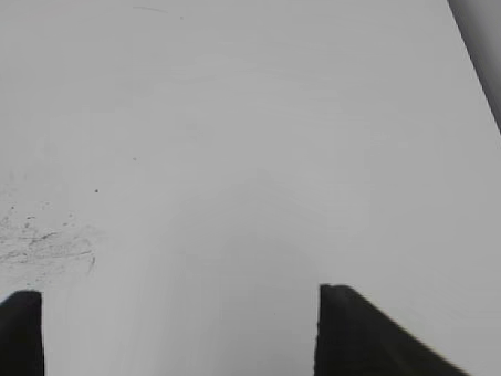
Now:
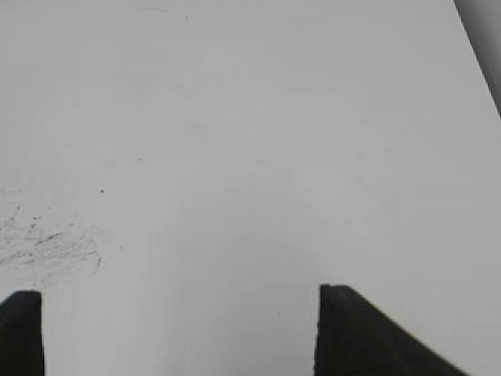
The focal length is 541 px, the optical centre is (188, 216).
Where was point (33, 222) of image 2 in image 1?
[27, 222]
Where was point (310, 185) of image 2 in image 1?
[306, 183]
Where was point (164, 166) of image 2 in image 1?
[159, 165]
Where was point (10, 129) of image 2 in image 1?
[4, 128]
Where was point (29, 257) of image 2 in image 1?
[23, 256]
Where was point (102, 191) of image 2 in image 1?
[97, 191]
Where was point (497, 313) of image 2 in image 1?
[493, 311]
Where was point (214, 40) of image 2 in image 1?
[208, 39]
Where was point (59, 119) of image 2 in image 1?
[53, 118]
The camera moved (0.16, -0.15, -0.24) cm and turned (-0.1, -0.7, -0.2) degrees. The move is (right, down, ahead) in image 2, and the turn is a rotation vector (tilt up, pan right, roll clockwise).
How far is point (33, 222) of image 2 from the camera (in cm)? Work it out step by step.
Match in image 1: (27, 222)
Lens distortion: small
With the camera's turn undone = (27, 222) rotated by (0.1, 0.7, 0.2) degrees = (34, 220)
Parallax in y = 220 - 222 = -2 px, too small to triangulate
Depth by eye ≈ 41.1 cm
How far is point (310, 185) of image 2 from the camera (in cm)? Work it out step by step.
Match in image 1: (306, 183)
Lens distortion: small
With the camera's turn undone = (306, 183) rotated by (0.1, 0.7, 0.2) degrees = (313, 182)
Parallax in x = 313 - 310 = 3 px, too small to triangulate
Depth by eye ≈ 43.8 cm
